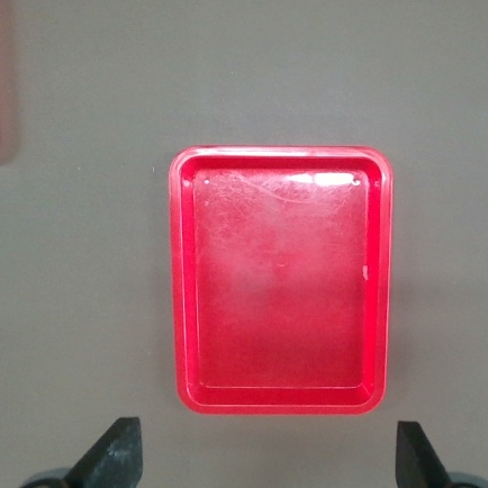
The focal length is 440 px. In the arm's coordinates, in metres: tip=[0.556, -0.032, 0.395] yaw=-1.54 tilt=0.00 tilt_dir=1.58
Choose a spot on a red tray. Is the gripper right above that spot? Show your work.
Red tray: at (277, 294)
Going straight down, the gripper lands at: (291, 282)
Error right in the picture: about -0.018 m
Error up in the picture: about -0.015 m
Picture right, in the arm's axes = (cos(yaw), sin(yaw)) = (cos(-1.54), sin(-1.54)) = (0.031, -1.000)
Picture up, in the arm's axes = (-sin(yaw), cos(yaw)) = (1.000, 0.031)
Move = error right * picture right + error up * picture up = -0.018 * (0.031, -1.000) + (-0.015) * (1.000, 0.031) = (-0.016, 0.018) m
Goal = tip + move = (0.556, -0.032) + (-0.016, 0.018) = (0.540, -0.014) m
Length of the move = sqrt((-0.016)^2 + 0.018^2) = 0.024 m
Lined up (within 0.02 m)? 0.024 >= 0.02, so no
